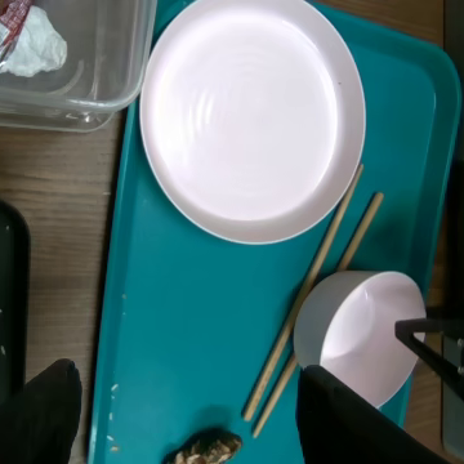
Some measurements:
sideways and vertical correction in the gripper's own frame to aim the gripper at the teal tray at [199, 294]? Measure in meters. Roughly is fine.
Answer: 0.01 m right and 0.12 m down.
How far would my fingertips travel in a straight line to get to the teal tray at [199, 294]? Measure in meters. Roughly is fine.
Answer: 0.24 m.
